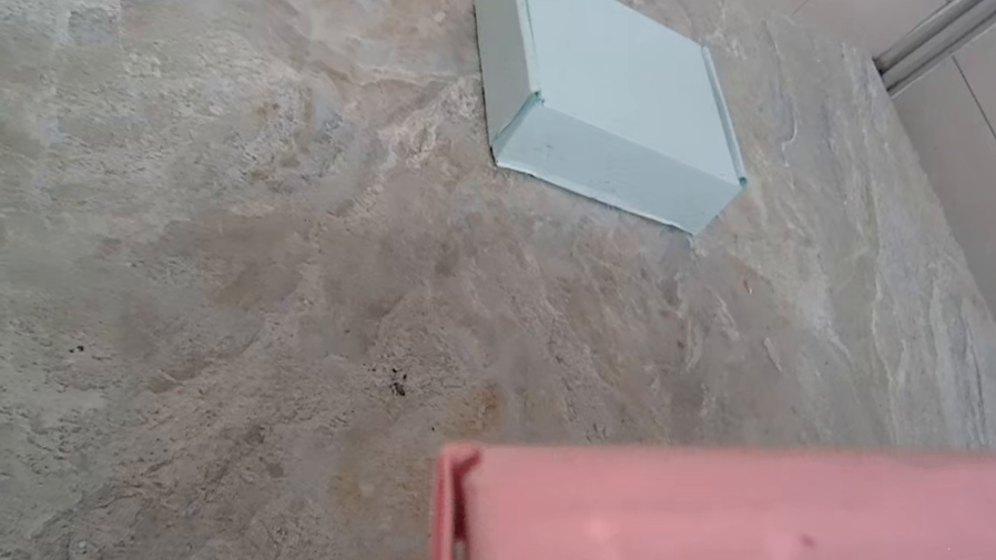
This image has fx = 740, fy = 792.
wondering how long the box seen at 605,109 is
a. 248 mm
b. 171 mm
b.
